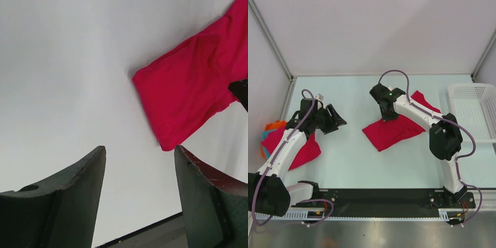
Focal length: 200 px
Query: Does the shirt at (202,88) fall at a range of less than 60 cm from the camera? Answer in JSON.
Result: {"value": true}
Query: In this picture, how far from the camera is the spot at (123,91) (centimetres)? Answer in JSON.
Result: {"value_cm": 30.3}
Query: Which is nearer to us in this shot, the spot at (225,13) or the spot at (161,59)? Answer in JSON.
Result: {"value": "spot at (161,59)"}
Query: Depth check: which is nearer the camera, the spot at (180,148) or the spot at (100,217)? Answer in JSON.
Result: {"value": "spot at (180,148)"}
Query: How far is the spot at (65,51) from me, looking through this camera (centimetres)? Answer in JSON.
Result: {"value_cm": 24.7}
